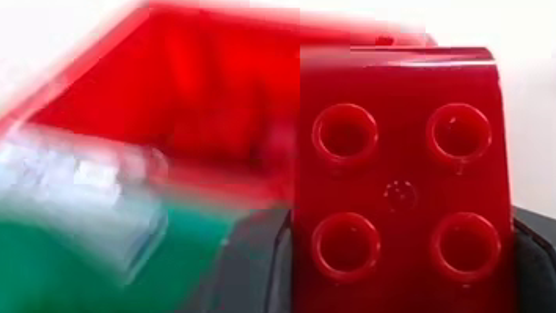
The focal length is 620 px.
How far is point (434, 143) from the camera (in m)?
0.09
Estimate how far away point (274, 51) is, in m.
0.29
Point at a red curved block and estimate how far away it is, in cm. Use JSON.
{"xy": [404, 239], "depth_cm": 8.3}
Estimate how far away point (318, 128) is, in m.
0.09
